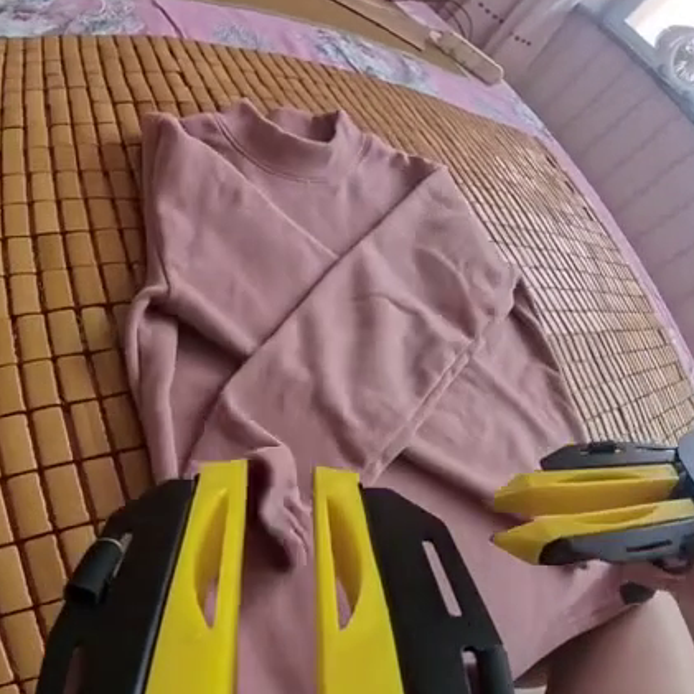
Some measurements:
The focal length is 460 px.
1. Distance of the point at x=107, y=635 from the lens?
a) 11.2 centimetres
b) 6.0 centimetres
b)
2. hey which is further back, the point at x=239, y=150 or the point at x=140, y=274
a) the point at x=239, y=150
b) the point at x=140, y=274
a)
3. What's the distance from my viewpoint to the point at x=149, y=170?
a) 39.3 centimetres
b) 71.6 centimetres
a)
